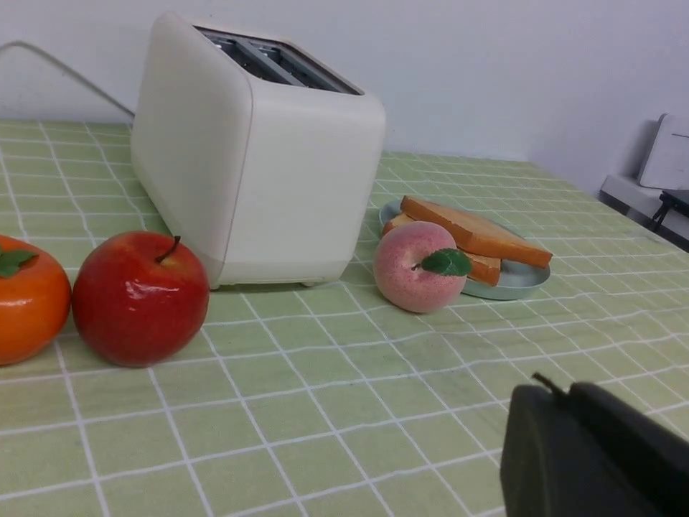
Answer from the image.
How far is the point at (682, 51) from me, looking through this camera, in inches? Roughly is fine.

Around 48 in.

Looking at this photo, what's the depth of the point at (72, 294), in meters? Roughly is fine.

Around 0.37 m.

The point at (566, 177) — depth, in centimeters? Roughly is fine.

Around 124 cm.

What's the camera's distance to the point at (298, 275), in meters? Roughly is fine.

Around 0.50 m.

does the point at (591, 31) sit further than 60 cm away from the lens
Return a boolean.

True

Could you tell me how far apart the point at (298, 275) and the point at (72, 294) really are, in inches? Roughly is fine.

Around 7 in.

